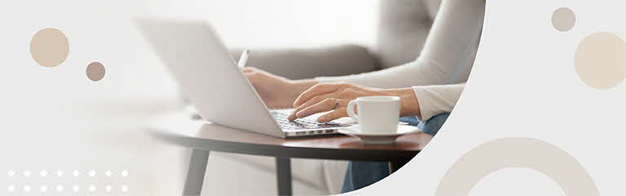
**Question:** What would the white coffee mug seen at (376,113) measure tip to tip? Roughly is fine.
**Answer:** 0.1 metres

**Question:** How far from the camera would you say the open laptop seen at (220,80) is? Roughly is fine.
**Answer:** 1.9 metres

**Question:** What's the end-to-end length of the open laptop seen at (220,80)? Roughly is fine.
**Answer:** 0.4 metres

